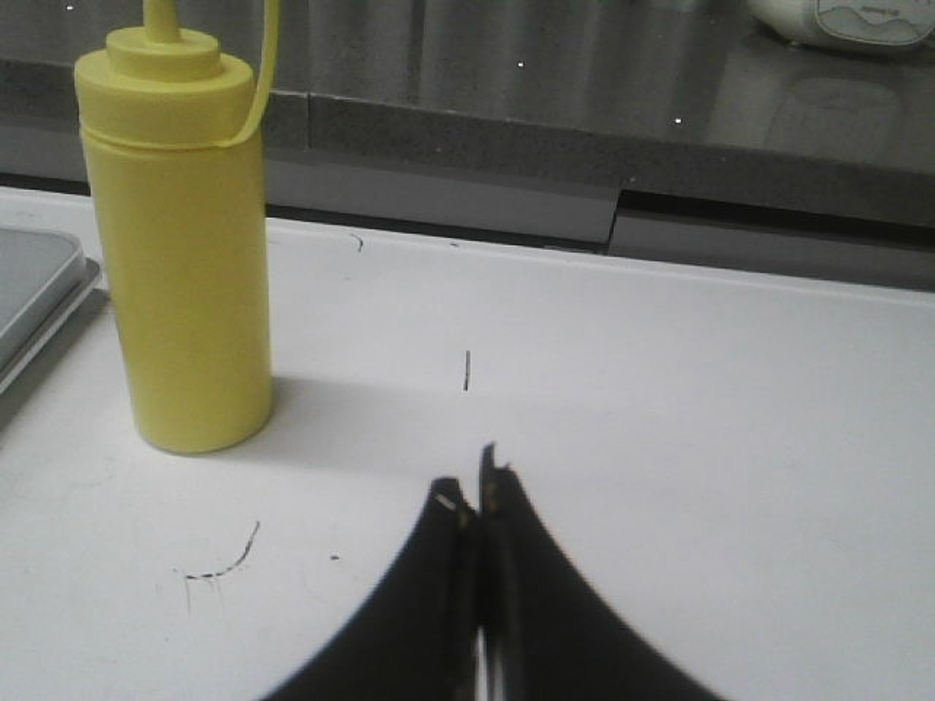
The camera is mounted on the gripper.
the bottle at x=170, y=108 offset left or right	Left 0.100m
EE vertical move in image to aim at the bottle at x=170, y=108	Up
axial distance tip to the bottle at x=170, y=108	0.150m
